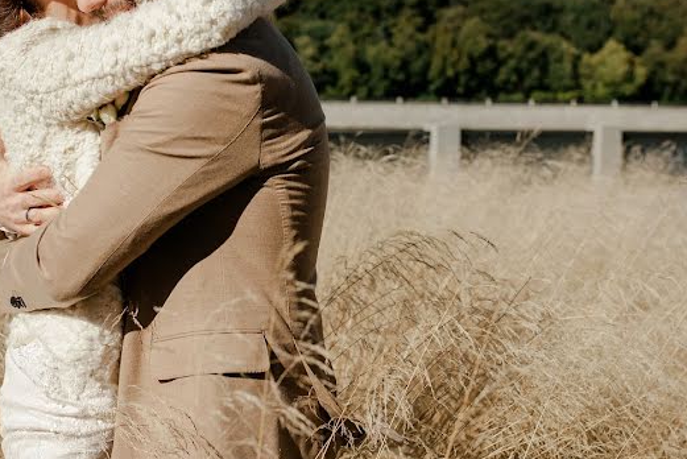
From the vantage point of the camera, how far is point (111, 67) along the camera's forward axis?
5.34 ft

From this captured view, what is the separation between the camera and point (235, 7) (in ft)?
5.23

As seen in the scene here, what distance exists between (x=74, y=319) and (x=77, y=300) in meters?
0.11

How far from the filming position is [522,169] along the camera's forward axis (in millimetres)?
8757

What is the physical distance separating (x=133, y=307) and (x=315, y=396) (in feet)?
1.31

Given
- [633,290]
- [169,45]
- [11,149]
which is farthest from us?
[633,290]

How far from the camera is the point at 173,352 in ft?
5.45

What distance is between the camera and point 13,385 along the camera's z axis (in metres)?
1.83

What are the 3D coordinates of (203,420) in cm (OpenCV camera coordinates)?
(-25, 34, 163)

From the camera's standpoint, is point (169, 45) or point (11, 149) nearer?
point (169, 45)

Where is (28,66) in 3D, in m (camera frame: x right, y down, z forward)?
(-0.60, -0.31, 1.72)

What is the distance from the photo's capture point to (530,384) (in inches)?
107

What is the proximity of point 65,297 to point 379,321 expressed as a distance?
1.29 metres

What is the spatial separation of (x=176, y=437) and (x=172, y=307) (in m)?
0.23

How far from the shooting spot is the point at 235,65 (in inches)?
62.2

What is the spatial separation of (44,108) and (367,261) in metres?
1.28

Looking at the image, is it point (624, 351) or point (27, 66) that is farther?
point (624, 351)

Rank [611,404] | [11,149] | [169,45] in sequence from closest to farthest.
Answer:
[169,45] → [11,149] → [611,404]

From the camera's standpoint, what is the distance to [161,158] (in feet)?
5.15

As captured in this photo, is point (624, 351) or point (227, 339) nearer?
point (227, 339)

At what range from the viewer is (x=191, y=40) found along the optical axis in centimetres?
157

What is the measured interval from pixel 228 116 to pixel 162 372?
488mm

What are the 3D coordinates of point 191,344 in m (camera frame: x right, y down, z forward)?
(-0.27, 0.21, 1.64)
